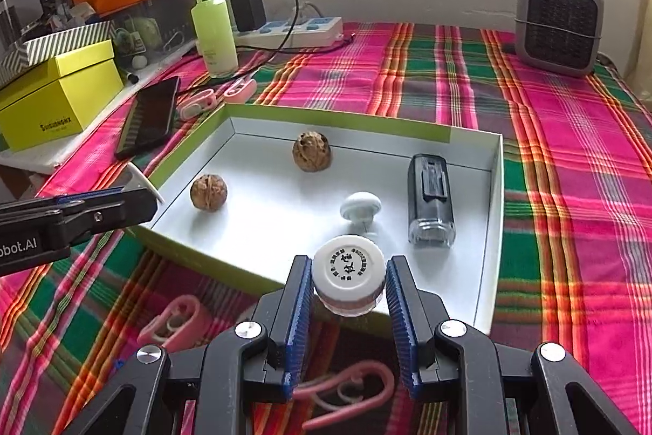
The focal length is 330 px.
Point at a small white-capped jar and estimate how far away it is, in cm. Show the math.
Location: (349, 272)
Endpoints: (346, 316), (350, 234)
Size in pixels = √((350 - 346)² + (316 - 234)²) = 82 px
True size ≈ 3.0 cm
Depth = focal length × true size / size in pixels = 330 × 3.0 / 82 = 12.1 cm
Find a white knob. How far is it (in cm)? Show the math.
Location: (361, 206)
Endpoints: (342, 204), (373, 219)
Size in pixels = √((373 - 342)² + (219 - 204)²) = 34 px
True size ≈ 2.2 cm
Depth = focal length × true size / size in pixels = 330 × 2.2 / 34 = 21.4 cm
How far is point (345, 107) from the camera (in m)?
0.325
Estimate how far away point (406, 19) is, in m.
0.584
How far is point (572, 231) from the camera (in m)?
0.188
